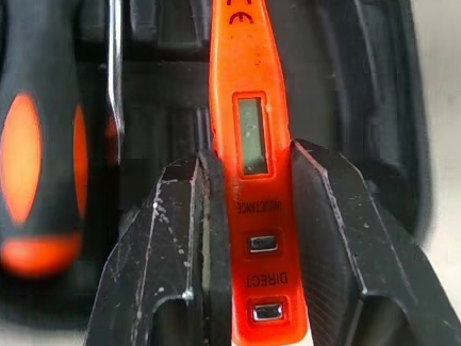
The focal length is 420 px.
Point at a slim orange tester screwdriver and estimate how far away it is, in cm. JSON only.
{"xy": [248, 104], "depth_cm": 9.4}
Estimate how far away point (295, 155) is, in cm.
9.2
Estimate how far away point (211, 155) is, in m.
0.093
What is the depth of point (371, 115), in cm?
13.5
